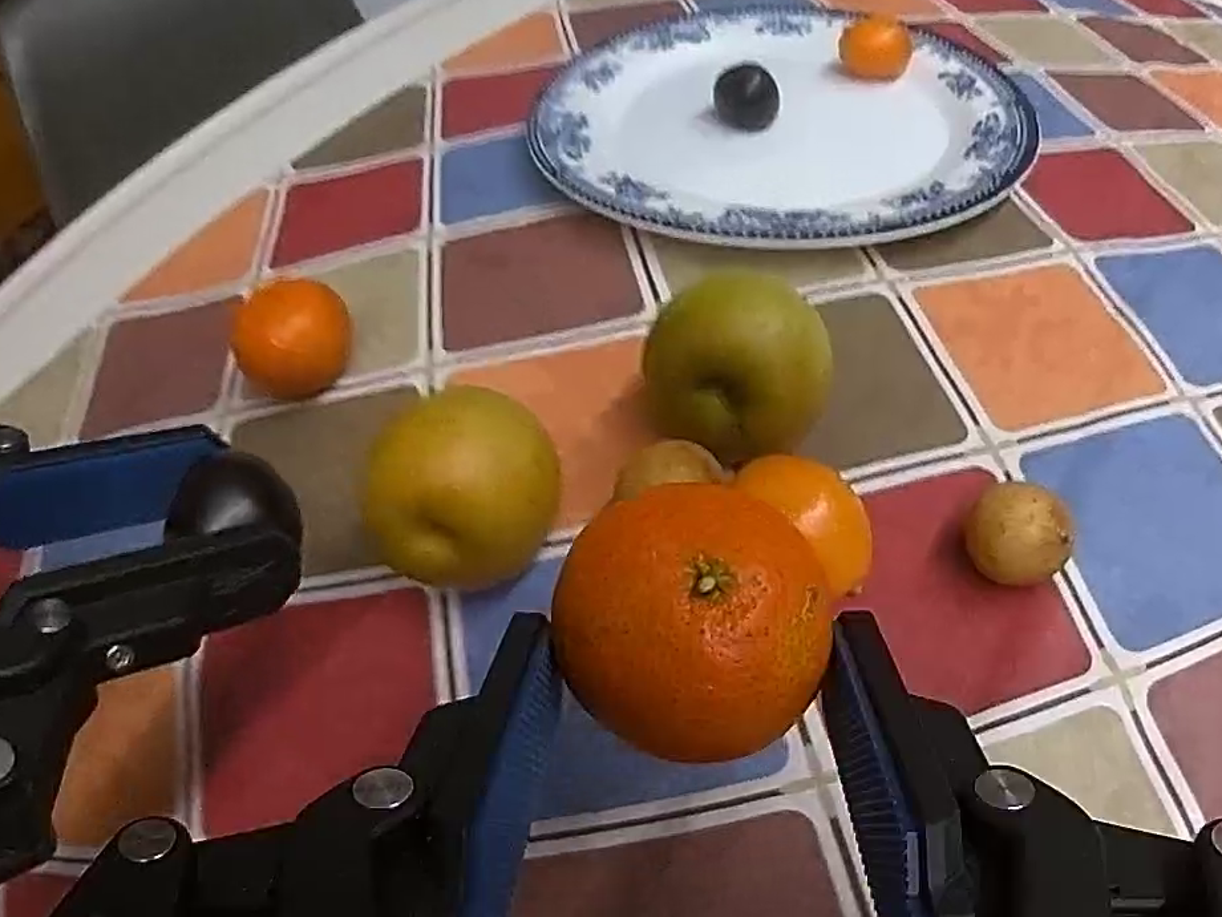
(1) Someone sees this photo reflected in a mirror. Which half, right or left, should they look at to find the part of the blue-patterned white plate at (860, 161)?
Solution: Left
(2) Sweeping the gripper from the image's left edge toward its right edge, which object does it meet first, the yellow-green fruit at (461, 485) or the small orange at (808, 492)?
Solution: The yellow-green fruit
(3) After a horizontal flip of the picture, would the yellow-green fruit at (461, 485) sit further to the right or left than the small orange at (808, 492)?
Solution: Right
